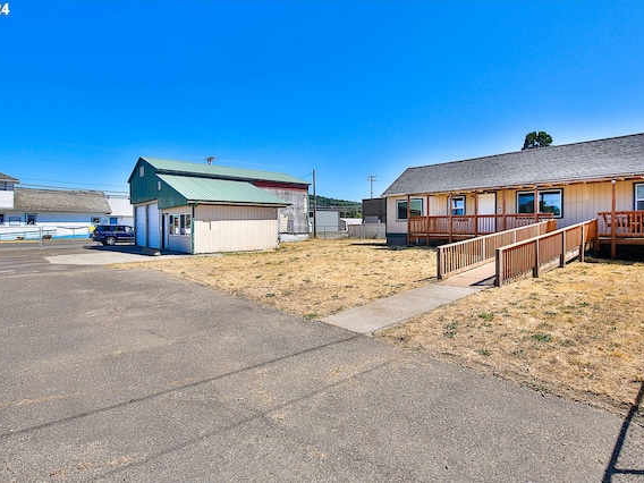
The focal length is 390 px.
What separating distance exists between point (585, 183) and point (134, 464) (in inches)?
710

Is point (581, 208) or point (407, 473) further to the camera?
point (581, 208)

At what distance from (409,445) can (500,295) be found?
19.2 feet

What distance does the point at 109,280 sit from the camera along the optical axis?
455 inches

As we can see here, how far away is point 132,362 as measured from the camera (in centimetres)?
484

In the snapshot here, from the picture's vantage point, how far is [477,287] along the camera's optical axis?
8.89 metres

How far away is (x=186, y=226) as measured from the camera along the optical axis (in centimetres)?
2131

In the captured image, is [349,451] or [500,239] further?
[500,239]

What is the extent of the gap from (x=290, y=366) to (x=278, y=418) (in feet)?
4.11

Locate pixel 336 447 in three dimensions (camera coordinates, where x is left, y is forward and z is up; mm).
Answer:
(-109, 3004, -1597)

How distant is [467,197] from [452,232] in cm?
261

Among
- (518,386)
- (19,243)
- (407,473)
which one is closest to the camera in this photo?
(407,473)

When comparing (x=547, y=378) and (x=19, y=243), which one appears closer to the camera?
(x=547, y=378)

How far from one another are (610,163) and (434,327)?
14.7m

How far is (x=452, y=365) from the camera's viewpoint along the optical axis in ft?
15.3

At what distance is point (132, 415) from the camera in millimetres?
3489

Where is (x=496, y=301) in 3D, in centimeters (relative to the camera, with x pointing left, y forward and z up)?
(-339, 756, -116)

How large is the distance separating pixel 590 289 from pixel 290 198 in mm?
28283

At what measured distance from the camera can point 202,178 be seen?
2630 centimetres

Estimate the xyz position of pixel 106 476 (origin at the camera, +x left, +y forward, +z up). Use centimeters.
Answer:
(148, 264, -161)

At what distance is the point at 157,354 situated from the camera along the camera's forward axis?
202 inches

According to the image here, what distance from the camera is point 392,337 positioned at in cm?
576

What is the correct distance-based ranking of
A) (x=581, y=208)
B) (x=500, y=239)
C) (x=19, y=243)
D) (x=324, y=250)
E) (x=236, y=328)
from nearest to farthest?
1. (x=236, y=328)
2. (x=500, y=239)
3. (x=581, y=208)
4. (x=324, y=250)
5. (x=19, y=243)
